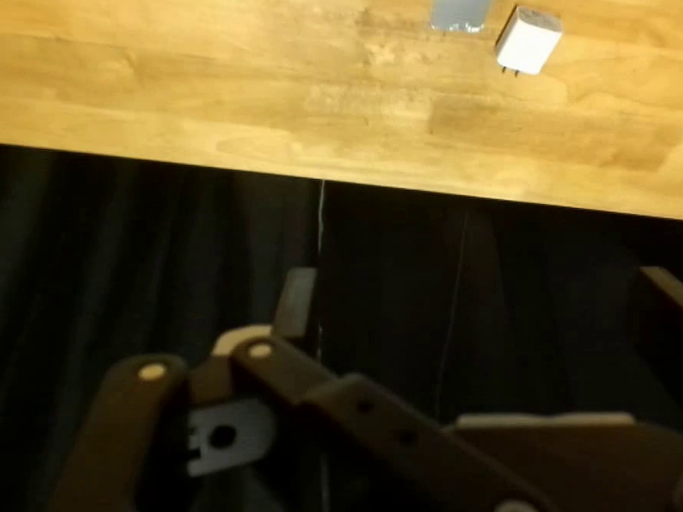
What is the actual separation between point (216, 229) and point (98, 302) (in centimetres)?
16.3

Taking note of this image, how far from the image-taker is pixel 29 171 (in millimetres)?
745

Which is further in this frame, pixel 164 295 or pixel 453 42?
pixel 164 295

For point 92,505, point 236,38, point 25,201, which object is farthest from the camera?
point 25,201

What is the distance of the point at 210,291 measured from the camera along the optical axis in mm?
698

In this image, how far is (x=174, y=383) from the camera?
0.100 m

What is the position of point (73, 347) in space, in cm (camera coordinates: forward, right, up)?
(67.0, -30.6, -10.5)

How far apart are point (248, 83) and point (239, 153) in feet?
0.340

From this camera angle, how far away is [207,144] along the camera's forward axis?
0.656 metres

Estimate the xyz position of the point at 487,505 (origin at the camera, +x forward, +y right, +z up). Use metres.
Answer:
(0.066, 0.017, -0.030)

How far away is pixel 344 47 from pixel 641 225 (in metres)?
0.507

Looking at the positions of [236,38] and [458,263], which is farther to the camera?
[458,263]

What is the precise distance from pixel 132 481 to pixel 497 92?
53.6 centimetres

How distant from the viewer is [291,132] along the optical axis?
2.046ft

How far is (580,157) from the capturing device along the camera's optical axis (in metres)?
0.599

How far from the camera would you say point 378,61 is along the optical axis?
53.6cm

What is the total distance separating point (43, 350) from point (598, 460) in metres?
0.696

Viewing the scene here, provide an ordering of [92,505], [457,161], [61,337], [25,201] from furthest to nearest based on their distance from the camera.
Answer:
[25,201] → [61,337] → [457,161] → [92,505]

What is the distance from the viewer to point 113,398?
9.7 cm

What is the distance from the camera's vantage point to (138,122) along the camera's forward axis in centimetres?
63.9

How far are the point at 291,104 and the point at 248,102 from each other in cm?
4.5

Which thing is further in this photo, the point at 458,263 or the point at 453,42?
the point at 458,263

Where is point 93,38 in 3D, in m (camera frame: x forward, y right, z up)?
(0.557, -0.233, 0.205)
